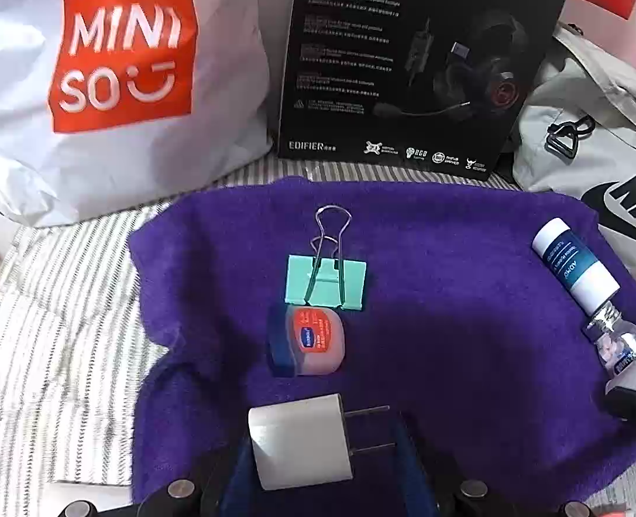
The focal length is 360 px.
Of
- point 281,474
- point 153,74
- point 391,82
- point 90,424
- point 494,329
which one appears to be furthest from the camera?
point 391,82

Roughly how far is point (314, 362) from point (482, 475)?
99mm

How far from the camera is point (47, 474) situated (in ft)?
0.369

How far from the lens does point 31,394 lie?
14.0cm

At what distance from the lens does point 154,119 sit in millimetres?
181

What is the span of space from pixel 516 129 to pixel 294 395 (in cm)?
32.9

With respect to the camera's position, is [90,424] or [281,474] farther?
[90,424]

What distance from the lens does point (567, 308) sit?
8.57 inches

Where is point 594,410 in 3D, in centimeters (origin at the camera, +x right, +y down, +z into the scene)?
(17.5, 8.5, 16.1)

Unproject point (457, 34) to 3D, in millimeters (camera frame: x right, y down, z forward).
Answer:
(103, -179, 225)

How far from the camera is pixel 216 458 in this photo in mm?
83

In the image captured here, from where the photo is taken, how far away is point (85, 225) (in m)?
0.232

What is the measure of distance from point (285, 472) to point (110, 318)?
146mm

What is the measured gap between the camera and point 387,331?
18.7 cm

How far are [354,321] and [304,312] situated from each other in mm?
35

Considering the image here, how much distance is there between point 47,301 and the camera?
0.182 metres

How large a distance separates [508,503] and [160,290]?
0.507 ft

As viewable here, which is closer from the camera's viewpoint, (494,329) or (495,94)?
(494,329)

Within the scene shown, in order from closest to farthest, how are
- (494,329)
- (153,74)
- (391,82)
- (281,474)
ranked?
(281,474) < (153,74) < (494,329) < (391,82)

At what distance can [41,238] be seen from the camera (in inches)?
8.69

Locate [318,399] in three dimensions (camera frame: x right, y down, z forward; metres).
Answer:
(0.000, 0.041, 0.100)

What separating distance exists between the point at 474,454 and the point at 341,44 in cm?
27.4

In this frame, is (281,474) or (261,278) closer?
(281,474)
